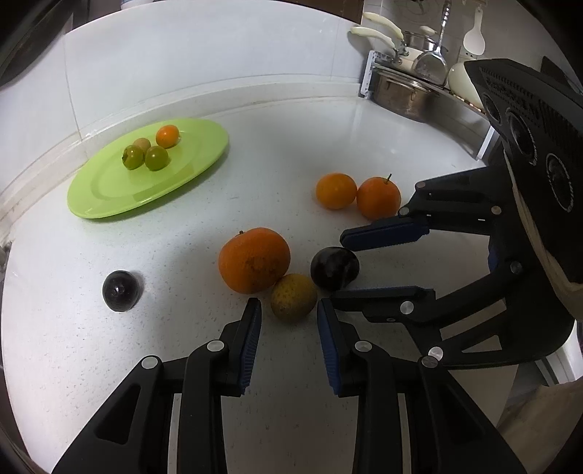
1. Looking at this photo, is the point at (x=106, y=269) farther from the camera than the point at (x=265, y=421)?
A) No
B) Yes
B
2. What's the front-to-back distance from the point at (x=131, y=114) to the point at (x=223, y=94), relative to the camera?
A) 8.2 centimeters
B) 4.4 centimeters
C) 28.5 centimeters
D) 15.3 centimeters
A
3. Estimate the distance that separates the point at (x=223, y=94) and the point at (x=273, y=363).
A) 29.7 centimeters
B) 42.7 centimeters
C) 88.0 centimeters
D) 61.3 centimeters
B
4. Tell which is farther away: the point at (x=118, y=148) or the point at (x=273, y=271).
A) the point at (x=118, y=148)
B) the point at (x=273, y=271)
A
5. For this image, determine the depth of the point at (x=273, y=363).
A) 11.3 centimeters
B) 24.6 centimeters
A
